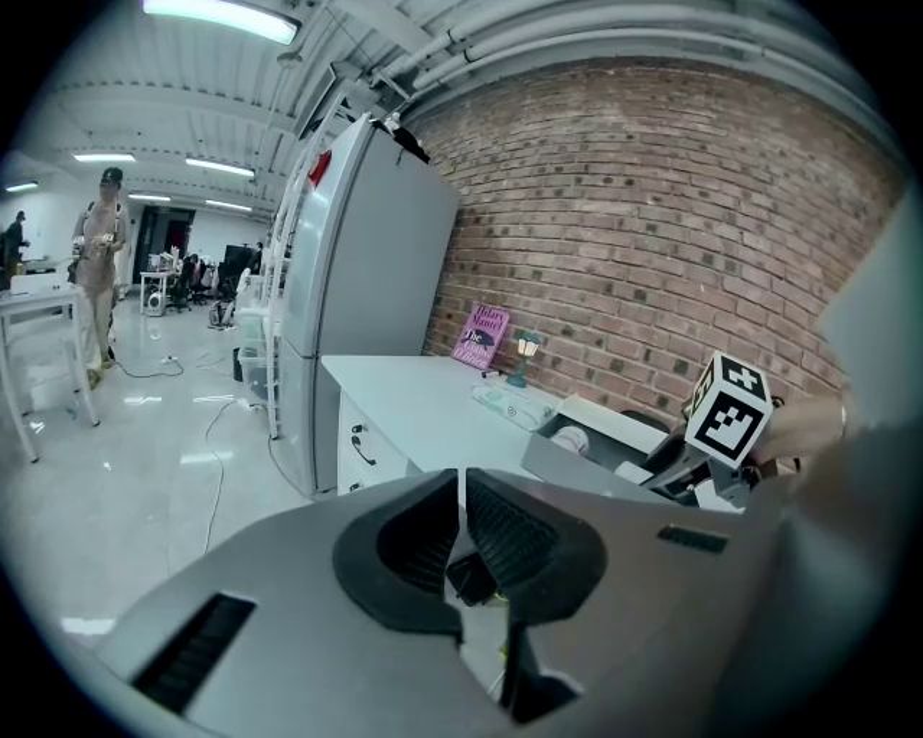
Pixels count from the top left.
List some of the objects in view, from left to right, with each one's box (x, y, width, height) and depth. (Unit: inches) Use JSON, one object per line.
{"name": "gray refrigerator", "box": [278, 115, 181, 378], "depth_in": 25.4}
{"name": "white table", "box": [322, 356, 418, 156], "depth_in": 14.8}
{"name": "white drawer cabinet", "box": [337, 392, 81, 102], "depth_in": 18.3}
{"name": "purple book", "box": [453, 303, 56, 67], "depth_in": 32.7}
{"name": "small lantern lamp", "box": [506, 332, 35, 56], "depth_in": 26.8}
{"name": "gray storage box", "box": [522, 396, 146, 107], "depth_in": 11.4}
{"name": "white cup", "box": [551, 425, 39, 32], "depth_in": 10.9}

